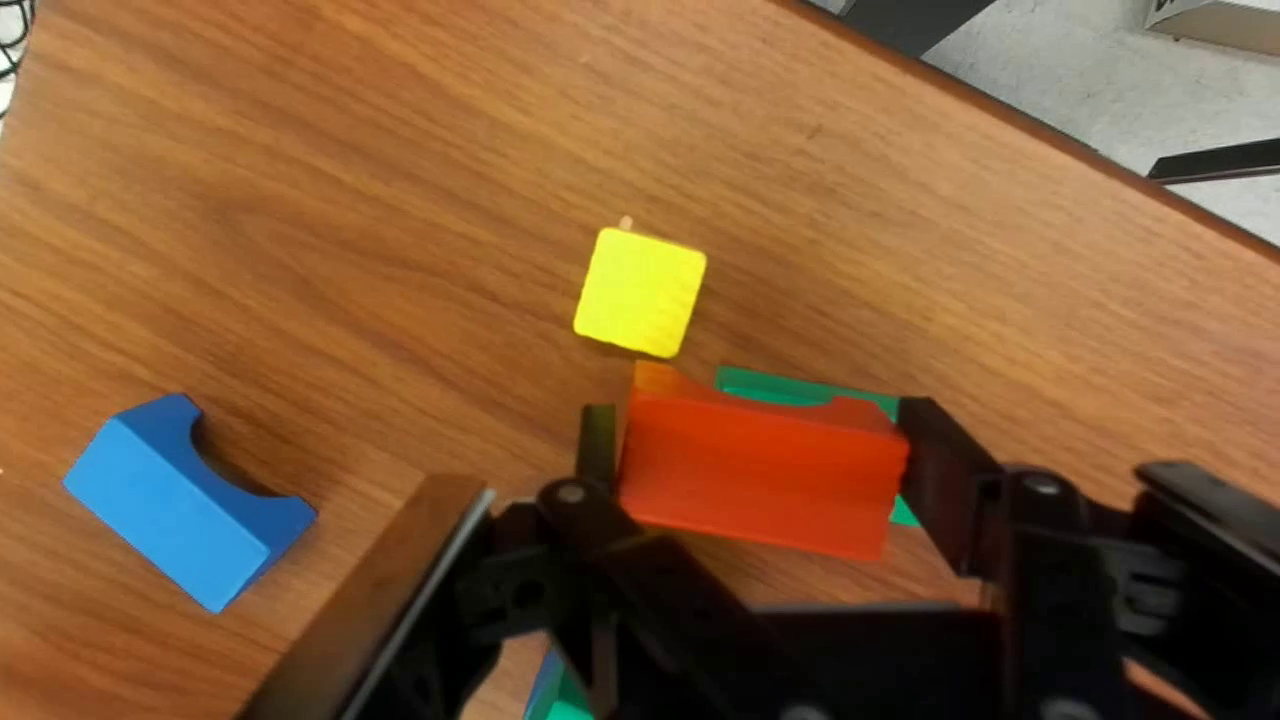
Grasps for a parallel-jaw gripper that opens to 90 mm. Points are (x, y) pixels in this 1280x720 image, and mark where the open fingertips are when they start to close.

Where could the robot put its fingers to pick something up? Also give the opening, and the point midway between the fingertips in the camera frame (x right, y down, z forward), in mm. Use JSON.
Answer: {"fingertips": [[90, 426], [285, 606]], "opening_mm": 84, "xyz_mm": [-145, 50, 236]}

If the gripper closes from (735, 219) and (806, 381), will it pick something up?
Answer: No

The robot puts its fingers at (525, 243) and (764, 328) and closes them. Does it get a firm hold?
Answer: Yes

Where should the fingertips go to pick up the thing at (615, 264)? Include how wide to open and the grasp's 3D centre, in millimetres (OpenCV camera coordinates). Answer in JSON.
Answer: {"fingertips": [[560, 263], [728, 313]], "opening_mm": 51, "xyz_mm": [1, -22, 216]}

